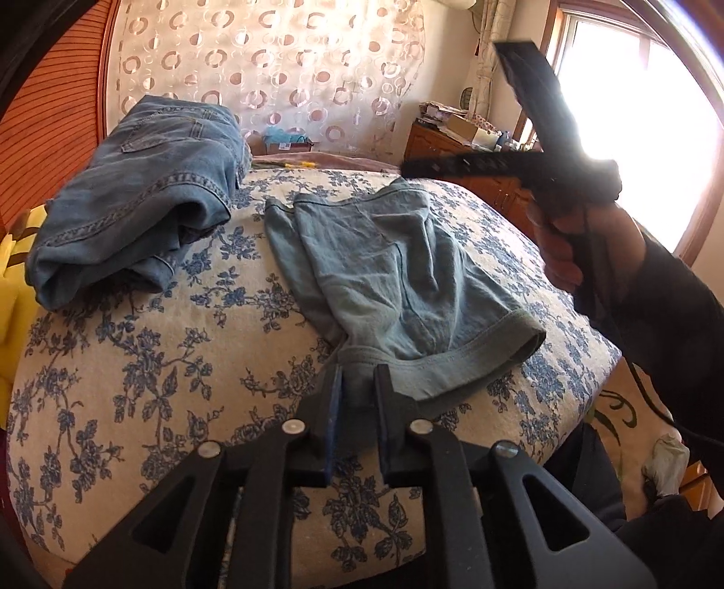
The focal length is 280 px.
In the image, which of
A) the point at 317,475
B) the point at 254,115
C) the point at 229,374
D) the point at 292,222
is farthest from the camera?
the point at 254,115

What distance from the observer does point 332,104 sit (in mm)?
1688

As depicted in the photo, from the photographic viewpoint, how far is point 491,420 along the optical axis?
164 mm

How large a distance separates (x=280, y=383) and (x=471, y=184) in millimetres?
1816

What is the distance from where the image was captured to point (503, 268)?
0.320 m

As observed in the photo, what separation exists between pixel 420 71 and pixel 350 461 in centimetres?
249.1

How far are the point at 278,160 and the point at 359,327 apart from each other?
4.269 feet

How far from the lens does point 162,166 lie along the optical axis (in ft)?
0.465

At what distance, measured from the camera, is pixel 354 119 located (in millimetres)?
1811

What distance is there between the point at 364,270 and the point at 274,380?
0.339ft

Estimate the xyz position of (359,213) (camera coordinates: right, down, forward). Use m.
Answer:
(0.000, -0.099, 0.300)

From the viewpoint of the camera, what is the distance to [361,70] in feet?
4.998

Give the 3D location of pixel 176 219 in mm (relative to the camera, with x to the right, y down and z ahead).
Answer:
(-126, -56, 155)

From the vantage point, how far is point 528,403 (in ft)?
0.586

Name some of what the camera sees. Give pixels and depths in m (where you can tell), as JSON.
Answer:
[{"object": "bright window", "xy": [634, 91]}, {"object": "light green shorts", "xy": [398, 272]}, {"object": "slatted wooden panel", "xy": [54, 113]}, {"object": "blue-flowered bedspread", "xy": [150, 363], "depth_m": 0.140}]

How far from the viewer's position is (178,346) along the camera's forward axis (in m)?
0.154

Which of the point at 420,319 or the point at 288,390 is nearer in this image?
the point at 288,390

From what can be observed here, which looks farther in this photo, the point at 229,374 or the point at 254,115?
the point at 254,115
